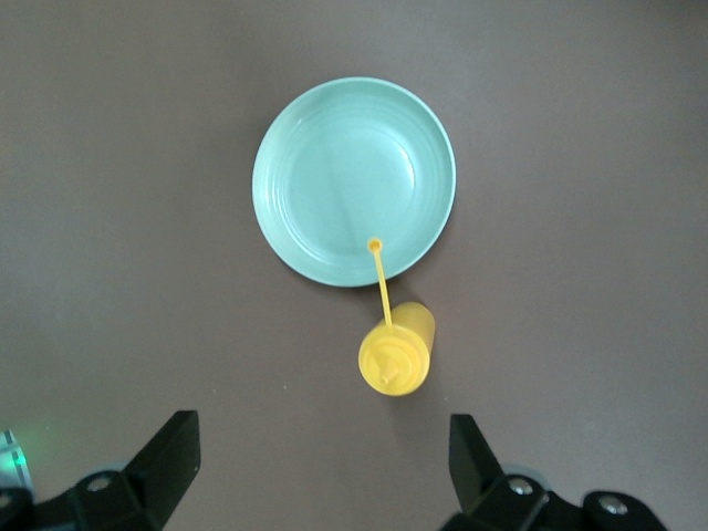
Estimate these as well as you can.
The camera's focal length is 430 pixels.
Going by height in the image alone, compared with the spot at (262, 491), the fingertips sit higher.
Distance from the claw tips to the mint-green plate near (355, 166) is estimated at 31 centimeters.
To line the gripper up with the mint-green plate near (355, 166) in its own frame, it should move 1 centimeter to the right and 13 centimeters up.
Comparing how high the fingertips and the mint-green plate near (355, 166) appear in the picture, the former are lower.
